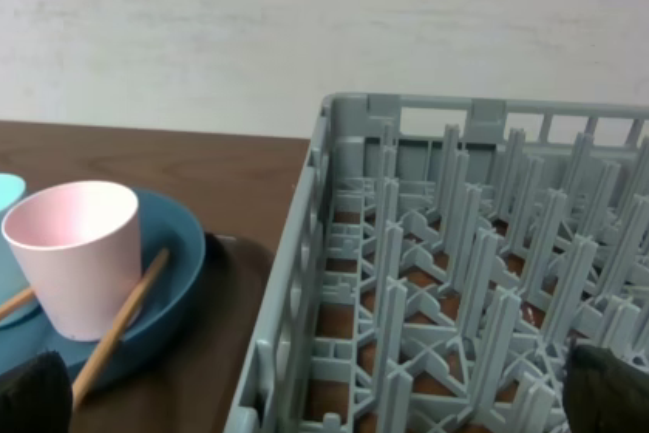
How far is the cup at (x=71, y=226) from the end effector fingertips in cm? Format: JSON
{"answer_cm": 27.5}
